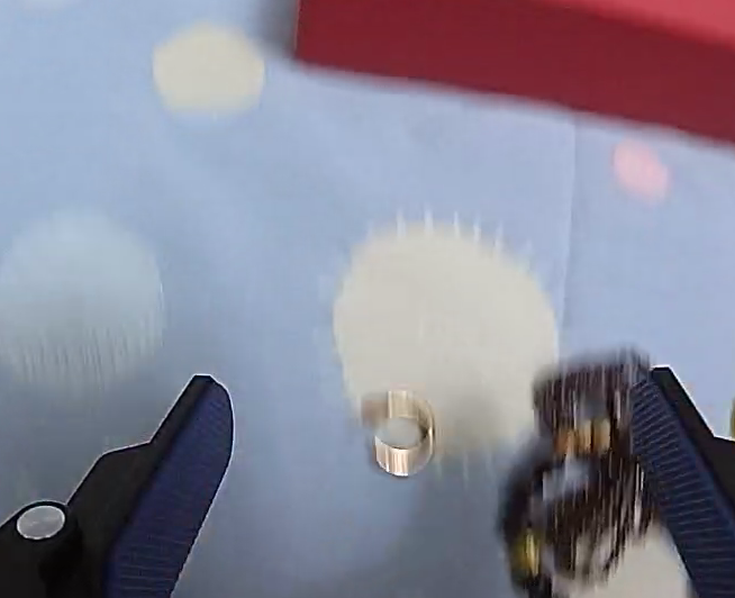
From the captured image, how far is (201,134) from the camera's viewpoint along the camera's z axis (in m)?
0.185

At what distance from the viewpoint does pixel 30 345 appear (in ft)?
0.515

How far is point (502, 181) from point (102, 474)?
14.3 centimetres

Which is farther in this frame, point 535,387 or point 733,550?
point 535,387

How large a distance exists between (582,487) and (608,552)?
0.062 feet

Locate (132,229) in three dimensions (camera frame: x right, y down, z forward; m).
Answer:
(-0.061, -0.017, 0.172)

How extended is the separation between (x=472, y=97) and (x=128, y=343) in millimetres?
123

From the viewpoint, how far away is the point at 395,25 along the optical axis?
0.176 m

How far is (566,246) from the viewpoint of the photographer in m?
0.191

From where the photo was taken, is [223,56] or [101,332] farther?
[223,56]

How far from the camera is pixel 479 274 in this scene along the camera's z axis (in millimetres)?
184

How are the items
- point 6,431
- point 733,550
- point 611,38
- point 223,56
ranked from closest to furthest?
point 733,550
point 6,431
point 611,38
point 223,56

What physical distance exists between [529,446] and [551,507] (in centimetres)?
1.7

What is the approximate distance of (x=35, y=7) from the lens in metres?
0.192

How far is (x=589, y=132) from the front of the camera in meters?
0.207

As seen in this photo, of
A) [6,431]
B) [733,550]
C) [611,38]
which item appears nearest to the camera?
[733,550]

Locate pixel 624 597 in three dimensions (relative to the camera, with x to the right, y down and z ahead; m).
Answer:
(0.063, 0.078, 0.156)

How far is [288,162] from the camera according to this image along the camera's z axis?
18.7 centimetres

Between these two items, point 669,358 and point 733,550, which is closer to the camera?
point 733,550

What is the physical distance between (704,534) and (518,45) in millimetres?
141

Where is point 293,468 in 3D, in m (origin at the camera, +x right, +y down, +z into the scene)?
(-0.017, 0.040, 0.158)

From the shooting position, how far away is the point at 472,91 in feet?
0.659

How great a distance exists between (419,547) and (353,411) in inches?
1.43
